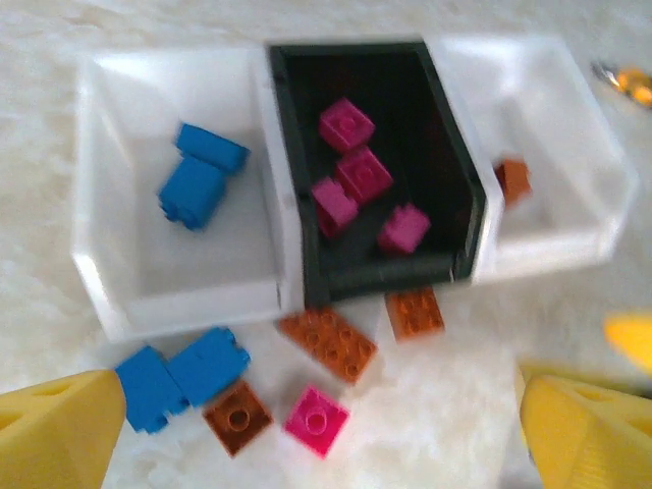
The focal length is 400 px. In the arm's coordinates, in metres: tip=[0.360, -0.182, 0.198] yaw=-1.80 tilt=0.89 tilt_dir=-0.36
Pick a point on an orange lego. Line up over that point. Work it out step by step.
Orange lego: pixel (320, 331)
Spot straight below the gripper: (275, 414)
Offset right in the image ≈ 0.027 m
Offset up in the image ≈ 0.052 m
Image right, in the arm's axes = (cos(yaw), sin(yaw)) = (cos(-1.80), sin(-1.80)) = (-0.227, -0.974)
Image up, in the arm's axes = (-sin(yaw), cos(yaw)) = (0.974, -0.227)
Move = offset right · image right + offset up · image up = 0.027 · (-0.227, -0.974) + 0.052 · (0.974, -0.227) = (0.045, -0.038) m
New position = tip + move = (0.360, -0.182) + (0.045, -0.038) = (0.405, -0.220) m
Length of the move = √(0.045² + (-0.038)²) = 0.059 m
Lined up before the move (within 0.02 m)? 0.059 ≥ 0.02, so no
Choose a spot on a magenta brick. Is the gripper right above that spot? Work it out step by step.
Magenta brick: pixel (405, 226)
Spot straight below the gripper: (275, 414)
Offset right in the image ≈ 0.085 m
Offset up in the image ≈ 0.127 m
Image right, in the arm's axes = (cos(yaw), sin(yaw)) = (cos(-1.80), sin(-1.80)) = (-0.227, -0.974)
Image up, in the arm's axes = (-sin(yaw), cos(yaw)) = (0.974, -0.227)
Move = offset right · image right + offset up · image up = 0.085 · (-0.227, -0.974) + 0.127 · (0.974, -0.227) = (0.104, -0.112) m
New position = tip + move = (0.360, -0.182) + (0.104, -0.112) = (0.464, -0.294) m
Length of the move = √(0.104² + (-0.112)²) = 0.153 m
Lined up (within 0.02 m)? 0.153 ≥ 0.02, so no
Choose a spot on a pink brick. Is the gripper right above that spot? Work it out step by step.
Pink brick: pixel (318, 418)
Spot straight below the gripper: (275, 414)
Offset right in the image ≈ 0.026 m
Offset up in the image ≈ -0.002 m
Image right, in the arm's axes = (cos(yaw), sin(yaw)) = (cos(-1.80), sin(-1.80)) = (-0.227, -0.974)
Image up, in the arm's axes = (-sin(yaw), cos(yaw)) = (0.974, -0.227)
Move = offset right · image right + offset up · image up = 0.026 · (-0.227, -0.974) + (-0.002) · (0.974, -0.227) = (-0.008, -0.025) m
New position = tip + move = (0.360, -0.182) + (-0.008, -0.025) = (0.352, -0.207) m
Length of the move = √((-0.008)² + (-0.025)²) = 0.026 m
Lined up (within 0.02 m)? 0.026 ≥ 0.02, so no
